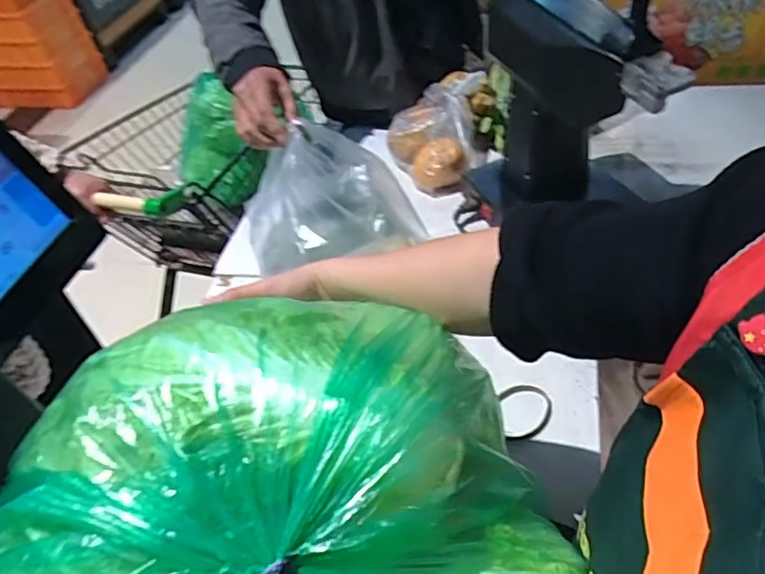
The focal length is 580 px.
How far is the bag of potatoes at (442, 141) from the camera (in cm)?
113.5
